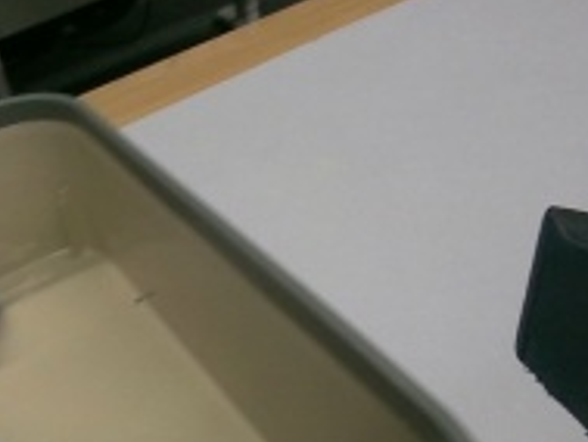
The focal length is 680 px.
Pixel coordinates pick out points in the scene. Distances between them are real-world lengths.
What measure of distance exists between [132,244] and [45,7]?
1.59m

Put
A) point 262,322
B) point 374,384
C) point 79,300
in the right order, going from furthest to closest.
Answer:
point 79,300, point 262,322, point 374,384

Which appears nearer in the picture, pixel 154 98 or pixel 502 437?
pixel 502 437

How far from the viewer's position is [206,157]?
0.40m

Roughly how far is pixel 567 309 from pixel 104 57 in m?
2.09

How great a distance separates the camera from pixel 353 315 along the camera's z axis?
0.30 meters

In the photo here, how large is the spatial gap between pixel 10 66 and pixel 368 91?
183.6 cm

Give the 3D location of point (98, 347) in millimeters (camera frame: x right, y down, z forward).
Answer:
(-88, 56, 291)

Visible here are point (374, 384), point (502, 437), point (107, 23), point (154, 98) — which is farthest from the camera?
point (107, 23)

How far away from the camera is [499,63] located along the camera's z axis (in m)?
0.46

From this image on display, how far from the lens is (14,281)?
0.32m

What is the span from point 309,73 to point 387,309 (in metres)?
0.22

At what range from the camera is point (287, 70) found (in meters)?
0.48

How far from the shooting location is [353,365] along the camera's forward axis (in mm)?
181

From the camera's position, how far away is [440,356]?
0.930 feet

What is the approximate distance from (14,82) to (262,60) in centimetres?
165.8

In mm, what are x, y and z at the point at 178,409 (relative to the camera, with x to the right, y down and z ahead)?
(-47, 76, 265)

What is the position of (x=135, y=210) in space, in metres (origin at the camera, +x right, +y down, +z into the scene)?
(-0.065, -0.004, 0.270)

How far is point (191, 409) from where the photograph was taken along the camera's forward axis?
0.27 metres

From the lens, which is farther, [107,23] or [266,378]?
[107,23]

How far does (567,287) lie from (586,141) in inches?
12.92

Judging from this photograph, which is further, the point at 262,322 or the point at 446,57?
the point at 446,57

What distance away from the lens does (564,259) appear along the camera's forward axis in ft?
0.29
